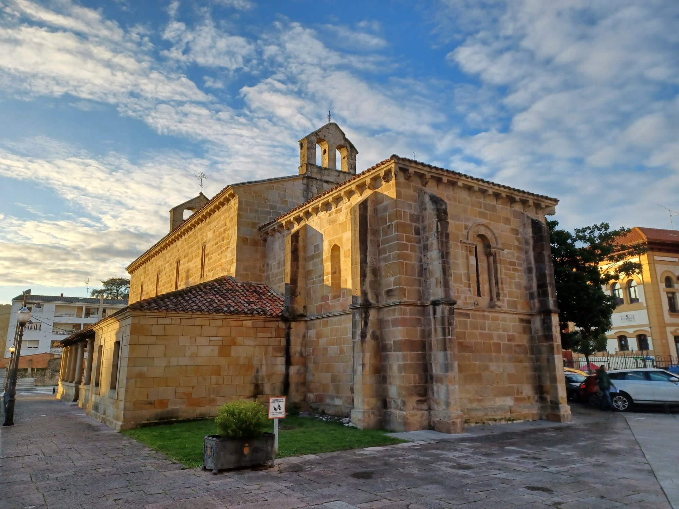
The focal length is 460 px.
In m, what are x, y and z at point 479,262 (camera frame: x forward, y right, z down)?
(14.48, 4.38, 0.25)

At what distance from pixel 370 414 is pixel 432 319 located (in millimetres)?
2959

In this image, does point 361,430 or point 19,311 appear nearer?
point 361,430

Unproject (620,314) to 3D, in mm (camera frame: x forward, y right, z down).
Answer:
(33469, 20396, 4345)

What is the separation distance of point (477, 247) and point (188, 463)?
10271 mm

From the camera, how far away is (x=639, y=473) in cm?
767

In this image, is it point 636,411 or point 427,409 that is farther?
point 636,411

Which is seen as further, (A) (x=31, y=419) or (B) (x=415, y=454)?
(A) (x=31, y=419)

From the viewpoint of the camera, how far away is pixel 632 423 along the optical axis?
44.9 ft

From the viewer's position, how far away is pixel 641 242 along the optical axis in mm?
30672

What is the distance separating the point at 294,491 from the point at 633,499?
4656 mm

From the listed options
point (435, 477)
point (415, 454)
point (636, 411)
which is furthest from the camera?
point (636, 411)

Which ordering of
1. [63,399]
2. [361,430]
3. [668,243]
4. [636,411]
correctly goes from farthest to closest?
[668,243]
[63,399]
[636,411]
[361,430]

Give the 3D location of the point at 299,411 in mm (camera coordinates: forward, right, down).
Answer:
(15367, -1328, 5239)

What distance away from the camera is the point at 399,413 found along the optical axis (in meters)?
11.8

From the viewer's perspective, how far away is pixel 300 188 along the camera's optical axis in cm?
2080

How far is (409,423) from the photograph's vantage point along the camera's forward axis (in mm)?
11633

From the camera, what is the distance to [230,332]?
1502 centimetres

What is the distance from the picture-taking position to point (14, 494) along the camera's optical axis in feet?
21.5

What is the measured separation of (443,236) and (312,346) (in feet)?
20.4

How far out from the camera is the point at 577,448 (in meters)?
9.86

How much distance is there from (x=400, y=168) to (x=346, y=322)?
4.95 metres

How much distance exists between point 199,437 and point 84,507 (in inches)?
198
